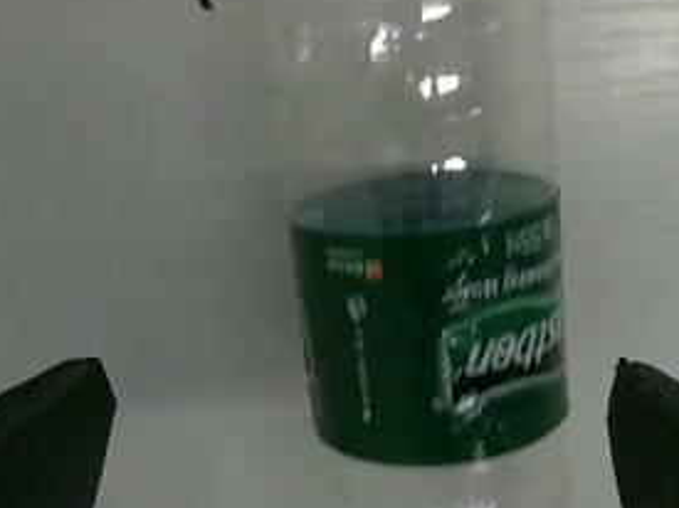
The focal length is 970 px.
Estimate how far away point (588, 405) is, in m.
0.27
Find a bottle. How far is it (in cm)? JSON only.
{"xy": [413, 67], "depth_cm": 25.0}
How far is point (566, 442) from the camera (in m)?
0.28
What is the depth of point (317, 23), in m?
0.25
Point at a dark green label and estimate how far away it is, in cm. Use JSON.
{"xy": [428, 277], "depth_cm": 20.2}
